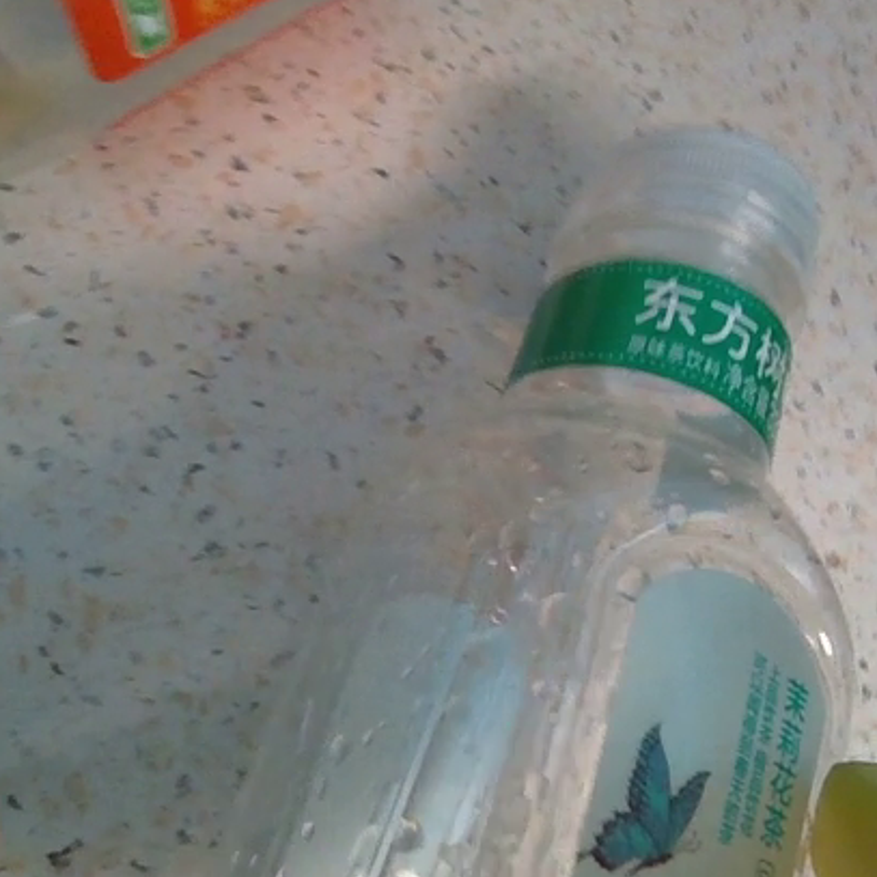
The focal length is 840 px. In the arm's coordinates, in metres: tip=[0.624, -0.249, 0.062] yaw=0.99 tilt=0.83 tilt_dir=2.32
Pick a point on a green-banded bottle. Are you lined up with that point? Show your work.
Green-banded bottle: pixel (604, 692)
Going straight down, the gripper lands at: (396, 804)
Offset right in the picture ~ 0.018 m
Offset up in the picture ~ 0.012 m
Picture right, in the arm's axes = (cos(yaw), sin(yaw)) = (cos(0.99), sin(0.99)) = (0.549, 0.836)
Picture up, in the arm's axes = (-sin(yaw), cos(yaw)) = (-0.836, 0.549)
Move = offset right * picture right + offset up * picture up = 0.018 * (0.549, 0.836) + 0.012 * (-0.836, 0.549) = (0.000, 0.022) m
New position = tip + move = (0.624, -0.249) + (0.000, 0.022) = (0.624, -0.227) m
Distance to move = sqrt(0.000**2 + 0.022**2) = 0.022 m
Lined up (within 0.02 m)? 0.022 >= 0.02, so no
